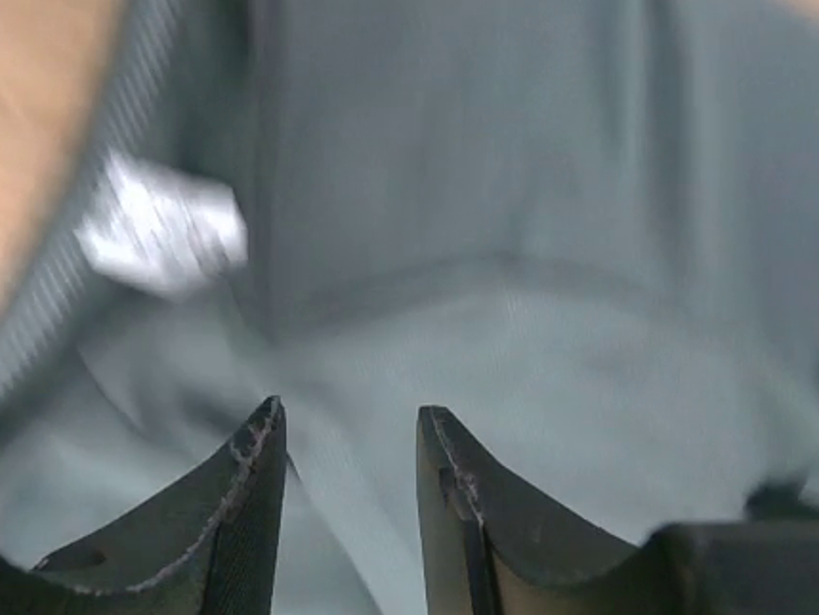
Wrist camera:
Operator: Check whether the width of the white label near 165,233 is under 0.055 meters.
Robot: yep
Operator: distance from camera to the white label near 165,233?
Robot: I'd estimate 6.4 inches.
